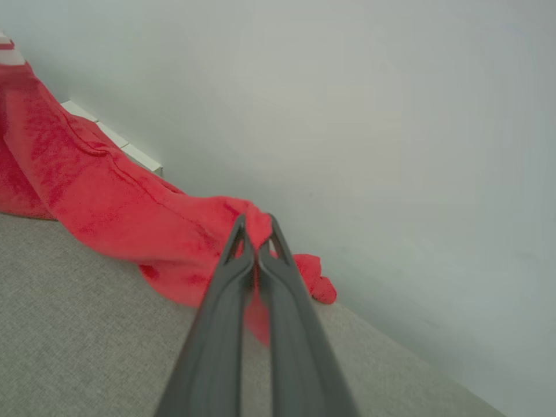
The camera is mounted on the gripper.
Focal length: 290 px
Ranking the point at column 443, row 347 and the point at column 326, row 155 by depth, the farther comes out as the point at column 443, row 347.
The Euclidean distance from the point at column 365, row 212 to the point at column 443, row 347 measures 25.8 cm.
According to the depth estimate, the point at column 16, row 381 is 15.2 cm from the camera.
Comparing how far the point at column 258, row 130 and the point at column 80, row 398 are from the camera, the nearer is the point at column 80, row 398.
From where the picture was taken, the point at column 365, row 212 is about 37.0 cm away.
